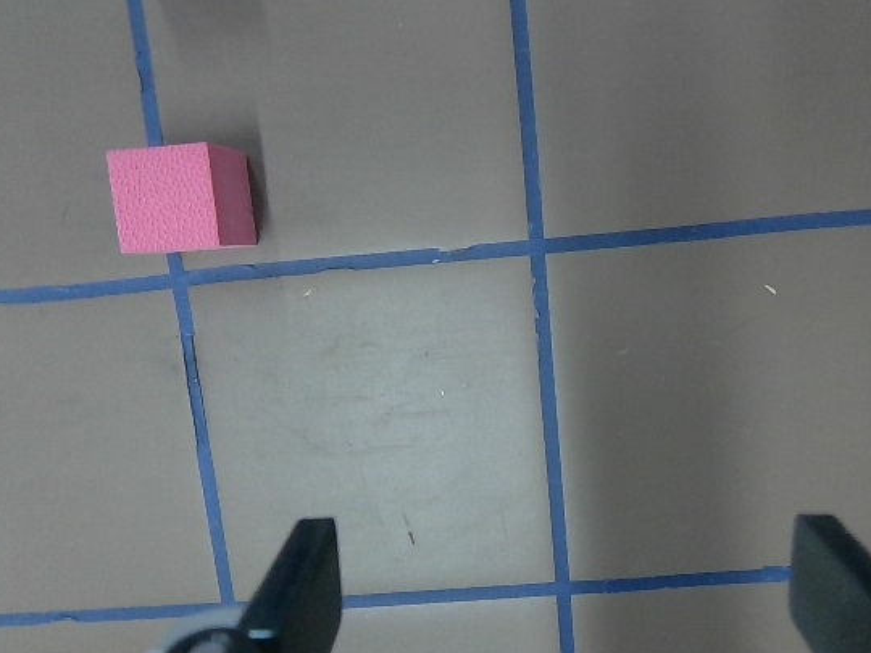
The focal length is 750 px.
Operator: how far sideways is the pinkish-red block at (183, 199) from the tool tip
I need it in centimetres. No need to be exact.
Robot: 21 centimetres to the left
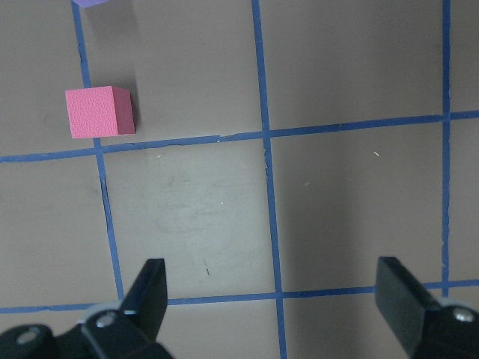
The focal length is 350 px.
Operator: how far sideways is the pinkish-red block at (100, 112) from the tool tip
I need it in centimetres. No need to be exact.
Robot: 20 centimetres to the left
